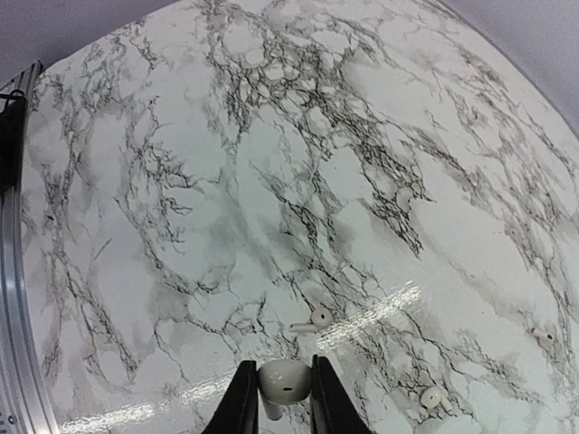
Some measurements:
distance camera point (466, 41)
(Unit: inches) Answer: 14.1
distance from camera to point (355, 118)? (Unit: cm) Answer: 30.7
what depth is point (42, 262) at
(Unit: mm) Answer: 270
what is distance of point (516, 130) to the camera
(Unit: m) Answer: 0.291
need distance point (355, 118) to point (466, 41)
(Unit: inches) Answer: 10.2
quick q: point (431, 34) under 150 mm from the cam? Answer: no
